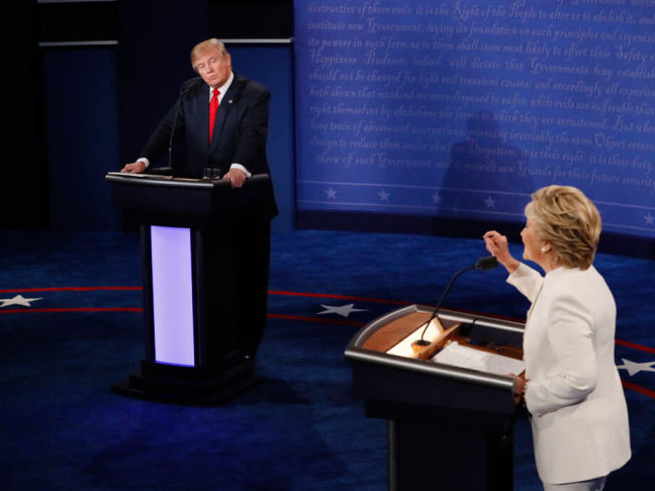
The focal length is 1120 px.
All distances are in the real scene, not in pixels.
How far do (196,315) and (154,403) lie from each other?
1.72 feet

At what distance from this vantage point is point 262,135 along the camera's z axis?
19.5 feet

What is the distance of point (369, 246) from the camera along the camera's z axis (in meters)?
9.79

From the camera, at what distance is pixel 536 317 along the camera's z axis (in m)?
3.05

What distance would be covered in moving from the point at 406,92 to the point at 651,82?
7.15ft

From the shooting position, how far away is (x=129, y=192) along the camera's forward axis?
5724 mm

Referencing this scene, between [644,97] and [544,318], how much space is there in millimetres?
6463

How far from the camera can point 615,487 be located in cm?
470

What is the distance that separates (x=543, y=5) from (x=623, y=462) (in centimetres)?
690

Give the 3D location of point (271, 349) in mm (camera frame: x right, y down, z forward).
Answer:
(-339, 626, 6752)

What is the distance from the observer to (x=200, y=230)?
5.64m

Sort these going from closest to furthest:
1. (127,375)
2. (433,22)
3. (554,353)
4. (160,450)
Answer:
(554,353) → (160,450) → (127,375) → (433,22)

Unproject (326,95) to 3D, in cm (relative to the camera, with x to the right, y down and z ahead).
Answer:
(0, -138, 1029)

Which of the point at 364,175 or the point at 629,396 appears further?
the point at 364,175

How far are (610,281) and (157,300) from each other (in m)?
3.97

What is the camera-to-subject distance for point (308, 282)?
843 cm

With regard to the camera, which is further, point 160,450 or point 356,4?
point 356,4

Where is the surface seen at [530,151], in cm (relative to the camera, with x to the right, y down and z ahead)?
(174, -81, 961)

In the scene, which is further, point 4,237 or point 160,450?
point 4,237

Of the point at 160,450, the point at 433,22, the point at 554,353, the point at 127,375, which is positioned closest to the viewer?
the point at 554,353

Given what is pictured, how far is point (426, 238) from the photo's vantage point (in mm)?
10081

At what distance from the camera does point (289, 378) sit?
6.20 metres

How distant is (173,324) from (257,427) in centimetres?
78
